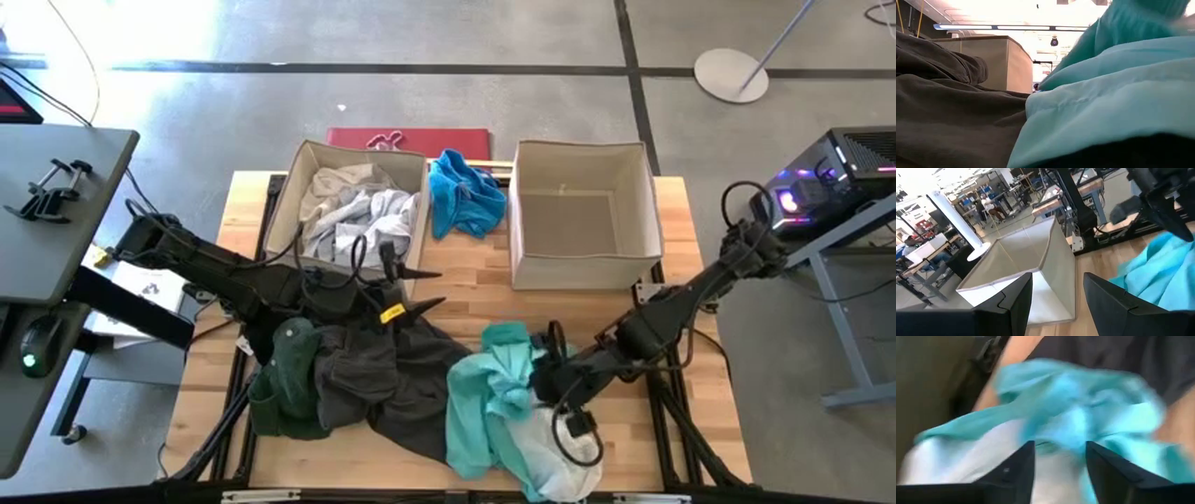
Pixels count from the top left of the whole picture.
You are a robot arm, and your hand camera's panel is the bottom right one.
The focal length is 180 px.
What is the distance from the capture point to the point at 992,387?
309 millimetres

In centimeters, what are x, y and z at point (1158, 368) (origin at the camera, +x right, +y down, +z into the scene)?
(18.5, -8.5, 28.3)

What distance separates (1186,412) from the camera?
0.953 ft

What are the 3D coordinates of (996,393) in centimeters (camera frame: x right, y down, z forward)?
(-8.5, -4.5, 30.4)

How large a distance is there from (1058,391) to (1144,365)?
16.0cm

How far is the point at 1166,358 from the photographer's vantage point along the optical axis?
0.929 ft

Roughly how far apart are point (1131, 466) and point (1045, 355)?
28.0 centimetres

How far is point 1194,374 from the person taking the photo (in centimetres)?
28.4

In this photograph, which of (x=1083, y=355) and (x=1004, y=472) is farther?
(x=1083, y=355)

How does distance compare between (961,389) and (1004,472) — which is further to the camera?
(961,389)

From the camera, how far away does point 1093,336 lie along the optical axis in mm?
299

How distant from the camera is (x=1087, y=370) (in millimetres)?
295

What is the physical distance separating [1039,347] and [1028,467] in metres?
0.291

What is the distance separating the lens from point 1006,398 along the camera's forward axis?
29.6 cm

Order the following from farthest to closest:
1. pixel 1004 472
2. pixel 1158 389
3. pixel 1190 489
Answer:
pixel 1158 389
pixel 1004 472
pixel 1190 489

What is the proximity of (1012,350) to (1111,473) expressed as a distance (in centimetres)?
31.5

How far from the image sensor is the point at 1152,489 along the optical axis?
52mm

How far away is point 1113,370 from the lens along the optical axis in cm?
29.9

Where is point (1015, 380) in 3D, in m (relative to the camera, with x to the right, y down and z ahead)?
(-0.050, -0.068, 0.296)

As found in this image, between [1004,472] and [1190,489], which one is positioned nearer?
[1190,489]

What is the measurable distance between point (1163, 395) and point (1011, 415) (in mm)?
238

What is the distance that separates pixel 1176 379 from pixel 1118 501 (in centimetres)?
29.0

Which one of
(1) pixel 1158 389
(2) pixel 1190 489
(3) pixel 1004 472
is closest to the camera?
(2) pixel 1190 489
